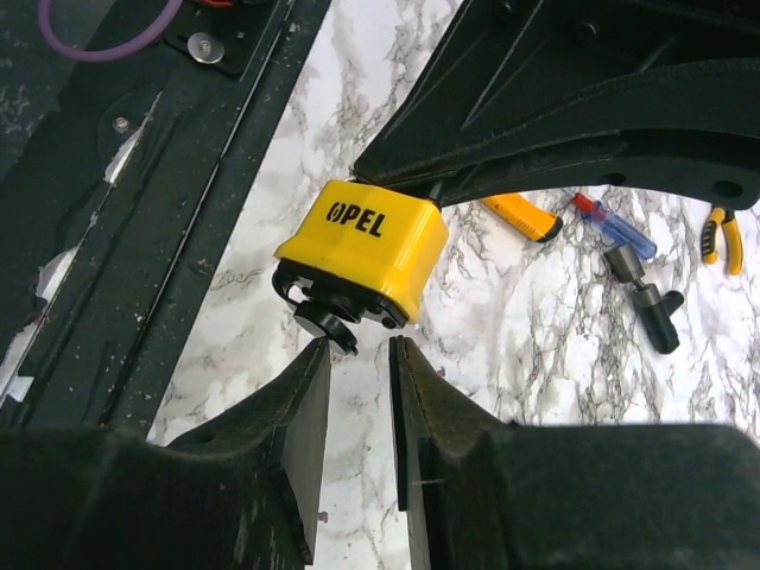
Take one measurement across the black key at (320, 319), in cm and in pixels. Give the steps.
Actual size: about 2.3 cm
Endpoints: (297, 304), (356, 343)
Apparent size = sqrt((356 - 297)^2 + (343 - 304)^2) = 71 px
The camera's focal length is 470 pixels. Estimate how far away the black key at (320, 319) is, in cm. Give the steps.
Depth = focal length * actual size / apparent size = 470 * 2.3 / 71 = 15.2 cm
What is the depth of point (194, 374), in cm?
34.4
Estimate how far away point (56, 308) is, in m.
0.32
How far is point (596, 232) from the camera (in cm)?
52.3
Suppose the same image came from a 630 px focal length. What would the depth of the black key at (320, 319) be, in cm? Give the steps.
Depth = focal length * actual size / apparent size = 630 * 2.3 / 71 = 20.4 cm
